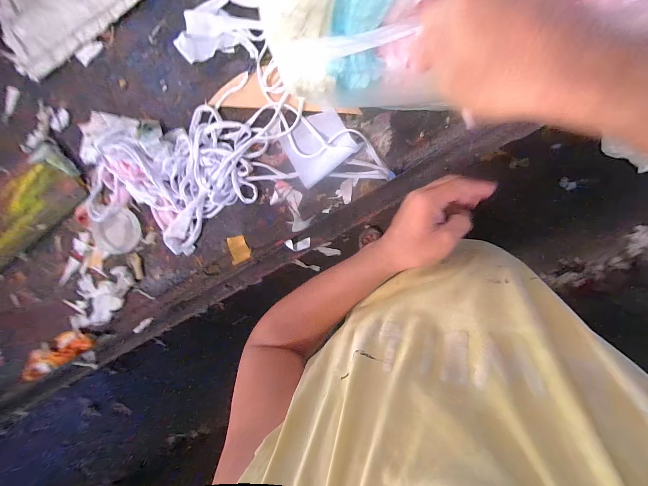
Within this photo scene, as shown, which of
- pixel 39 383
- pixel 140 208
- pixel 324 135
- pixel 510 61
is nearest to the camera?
pixel 510 61

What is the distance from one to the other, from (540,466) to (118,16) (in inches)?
32.94

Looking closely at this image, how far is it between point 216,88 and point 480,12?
1.597 feet

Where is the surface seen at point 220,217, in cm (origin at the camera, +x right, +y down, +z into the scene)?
(-19.9, -4.9, 53.3)

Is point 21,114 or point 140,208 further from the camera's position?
point 21,114

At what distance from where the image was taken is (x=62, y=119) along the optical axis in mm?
564

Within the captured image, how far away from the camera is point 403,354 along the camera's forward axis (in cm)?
27.8

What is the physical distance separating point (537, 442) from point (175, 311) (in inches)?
24.03

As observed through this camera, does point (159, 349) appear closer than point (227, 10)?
No

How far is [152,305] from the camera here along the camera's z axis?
0.590 meters

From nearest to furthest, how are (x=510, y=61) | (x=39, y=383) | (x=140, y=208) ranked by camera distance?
(x=510, y=61)
(x=140, y=208)
(x=39, y=383)

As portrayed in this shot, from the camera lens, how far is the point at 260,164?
51.3 cm

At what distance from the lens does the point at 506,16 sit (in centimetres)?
16.6

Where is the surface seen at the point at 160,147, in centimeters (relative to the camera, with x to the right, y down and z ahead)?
(-29.3, -17.2, 50.0)

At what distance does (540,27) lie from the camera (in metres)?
0.161

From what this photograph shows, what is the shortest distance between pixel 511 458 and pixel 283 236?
1.411 ft

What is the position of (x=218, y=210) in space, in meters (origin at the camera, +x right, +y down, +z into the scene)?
(-0.201, -0.062, 0.528)

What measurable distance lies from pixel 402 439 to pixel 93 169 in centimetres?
69.0

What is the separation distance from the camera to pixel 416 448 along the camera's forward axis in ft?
0.664

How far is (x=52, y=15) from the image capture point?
1.763 feet

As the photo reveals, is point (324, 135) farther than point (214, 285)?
No

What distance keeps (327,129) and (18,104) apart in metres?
0.719

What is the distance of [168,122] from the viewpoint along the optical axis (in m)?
0.524
